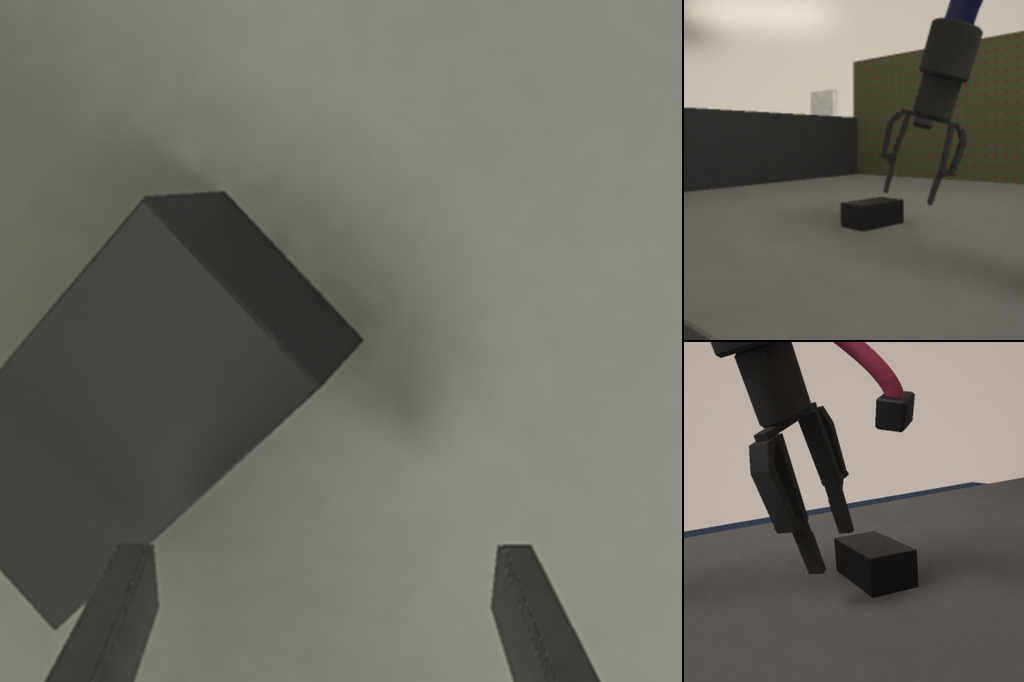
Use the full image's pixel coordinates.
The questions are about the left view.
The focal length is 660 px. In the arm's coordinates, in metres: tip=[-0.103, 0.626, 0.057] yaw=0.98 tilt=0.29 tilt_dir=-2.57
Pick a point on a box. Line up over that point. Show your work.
Box: at (134, 395)
Where the gripper would land: (375, 470)
Offset right in the image ≈ -0.044 m
Offset up in the image ≈ 0.030 m
Image right, in the arm's axes = (cos(yaw), sin(yaw)) = (cos(0.98), sin(0.98)) = (0.557, 0.830)
Image up, in the arm's axes = (-sin(yaw), cos(yaw)) = (-0.830, 0.557)
Move = offset right × image right + offset up × image up = -0.044 × (0.557, 0.830) + 0.030 × (-0.830, 0.557) = (-0.049, -0.020) m
New position = tip + move = (-0.103, 0.626) + (-0.049, -0.020) = (-0.152, 0.606) m
Distance to move = √((-0.049)² + (-0.020)²) = 0.053 m
Lined up before moving (within 0.02 m)? 0.053 ≥ 0.02, so no
